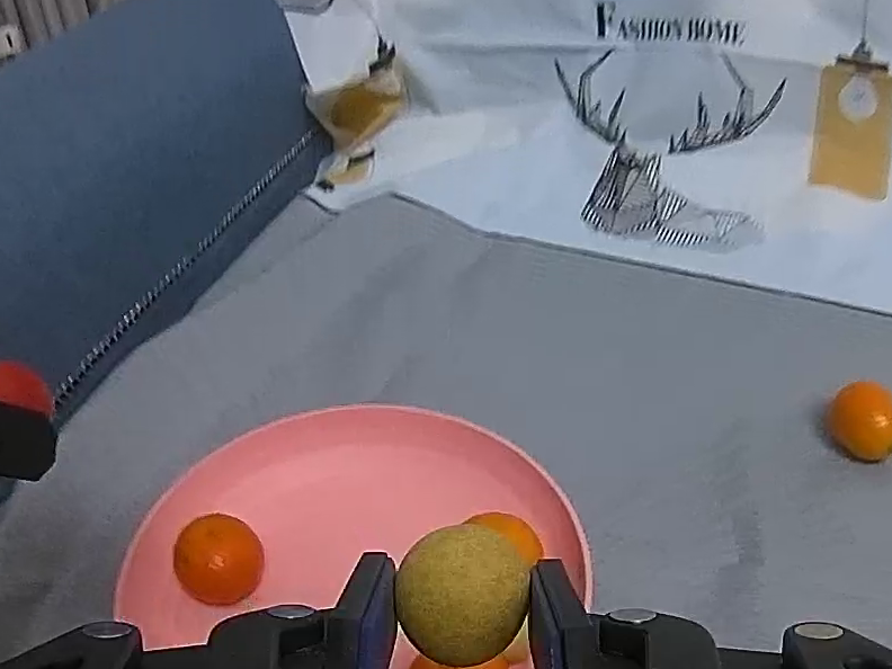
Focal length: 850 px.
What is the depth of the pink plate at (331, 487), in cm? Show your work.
True size ≈ 19.3 cm
Edges: (132, 539), (564, 496)
Apparent size = sqrt((564 - 132)^2 + (539 - 496)^2) = 434 px
Distance = focal length * true size / apparent size = 850 * 19.3 / 434 = 37.8 cm
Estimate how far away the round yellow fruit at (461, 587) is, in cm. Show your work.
True size ≈ 2.4 cm
Edges: (457, 667), (465, 523)
Apparent size = sqrt((465 - 457)^2 + (667 - 523)^2) = 144 px
Distance = focal length * true size / apparent size = 850 * 2.4 / 144 = 14.2 cm
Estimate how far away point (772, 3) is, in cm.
55.2
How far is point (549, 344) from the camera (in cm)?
47.8
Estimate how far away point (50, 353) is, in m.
0.41
